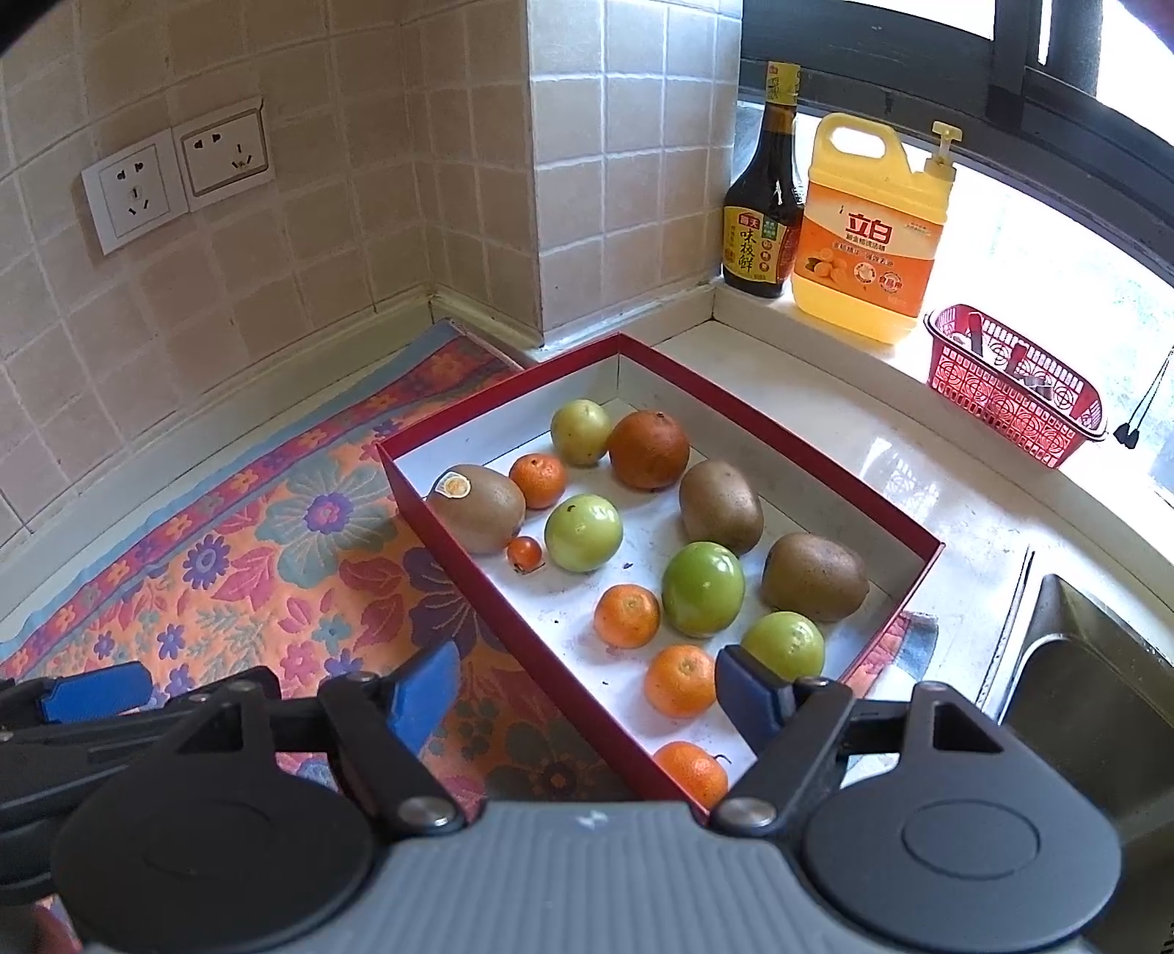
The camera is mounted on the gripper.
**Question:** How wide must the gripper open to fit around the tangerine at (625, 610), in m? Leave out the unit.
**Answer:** 0.038

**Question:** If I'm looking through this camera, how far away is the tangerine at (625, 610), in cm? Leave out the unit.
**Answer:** 30.5

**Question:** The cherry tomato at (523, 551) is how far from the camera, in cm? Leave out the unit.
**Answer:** 34.8

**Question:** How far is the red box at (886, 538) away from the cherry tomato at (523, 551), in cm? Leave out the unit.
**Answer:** 23.6

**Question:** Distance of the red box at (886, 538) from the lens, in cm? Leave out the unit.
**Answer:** 31.7

